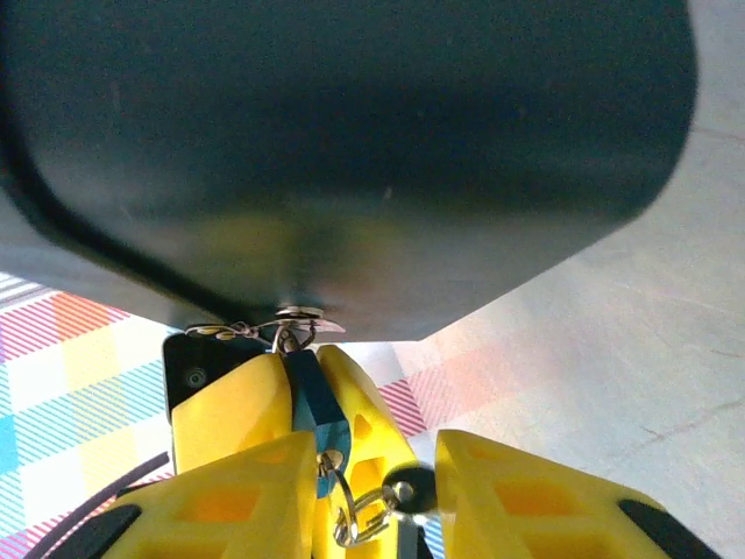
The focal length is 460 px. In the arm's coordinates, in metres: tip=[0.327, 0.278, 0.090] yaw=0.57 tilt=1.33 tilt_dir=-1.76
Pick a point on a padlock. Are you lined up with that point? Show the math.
Padlock: pixel (312, 409)
Going straight down, the gripper lands at: (707, 323)
Offset right in the picture: about -0.012 m
Offset up in the picture: about 0.001 m
Picture right, in the arm's axes = (cos(yaw), sin(yaw)) = (cos(0.57), sin(0.57)) = (0.842, 0.540)
Picture up, in the arm's axes = (-sin(yaw), cos(yaw)) = (-0.540, 0.842)
Move = offset right * picture right + offset up * picture up = -0.012 * (0.842, 0.540) + 0.001 * (-0.540, 0.842) = (-0.011, -0.006) m
New position = tip + move = (0.327, 0.278) + (-0.011, -0.006) = (0.316, 0.272) m
Distance to move = sqrt((-0.011)^2 + (-0.006)^2) = 0.013 m
Lined up (within 0.02 m)? 0.013 < 0.02, so yes
